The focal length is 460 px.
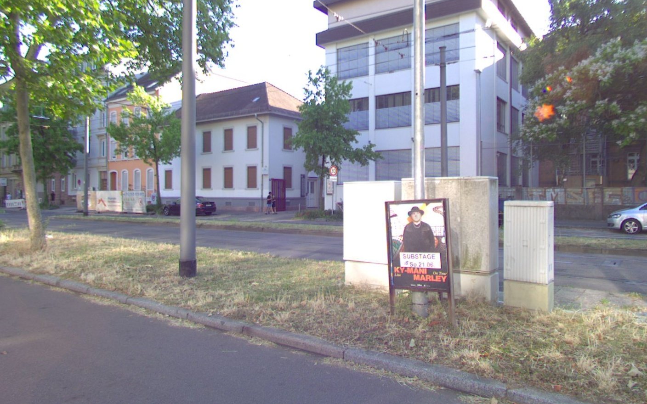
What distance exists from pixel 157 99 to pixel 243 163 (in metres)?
13.8

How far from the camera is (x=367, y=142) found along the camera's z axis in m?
31.5

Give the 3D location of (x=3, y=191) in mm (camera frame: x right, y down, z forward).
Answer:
(-47615, -1580, 68263)

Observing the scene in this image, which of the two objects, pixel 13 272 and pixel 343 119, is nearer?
pixel 13 272

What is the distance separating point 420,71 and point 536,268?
256 inches

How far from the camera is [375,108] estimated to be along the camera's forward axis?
3133 cm

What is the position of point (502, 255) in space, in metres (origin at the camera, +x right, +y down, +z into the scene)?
(2.11, 0.61, 5.44)

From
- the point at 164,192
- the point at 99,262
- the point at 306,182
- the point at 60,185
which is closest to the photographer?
the point at 99,262

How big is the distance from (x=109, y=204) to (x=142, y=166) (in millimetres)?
8165

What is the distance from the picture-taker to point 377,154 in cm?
2798

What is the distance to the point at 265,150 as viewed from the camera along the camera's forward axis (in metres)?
37.0

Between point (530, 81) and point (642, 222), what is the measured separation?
1251 centimetres

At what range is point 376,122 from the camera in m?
31.2

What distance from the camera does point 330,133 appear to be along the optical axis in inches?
1093

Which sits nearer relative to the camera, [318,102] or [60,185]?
[318,102]

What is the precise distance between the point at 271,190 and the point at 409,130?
12828mm

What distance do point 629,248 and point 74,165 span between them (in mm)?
53292

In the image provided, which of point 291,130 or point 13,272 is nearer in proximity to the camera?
point 13,272

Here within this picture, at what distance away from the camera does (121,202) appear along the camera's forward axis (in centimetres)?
3899

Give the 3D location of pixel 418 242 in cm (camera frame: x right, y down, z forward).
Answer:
(94, 39, 456)

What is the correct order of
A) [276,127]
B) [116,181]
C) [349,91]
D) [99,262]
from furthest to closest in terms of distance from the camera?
1. [116,181]
2. [276,127]
3. [349,91]
4. [99,262]

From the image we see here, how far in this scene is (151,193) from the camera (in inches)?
1812

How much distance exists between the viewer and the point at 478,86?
90.4ft
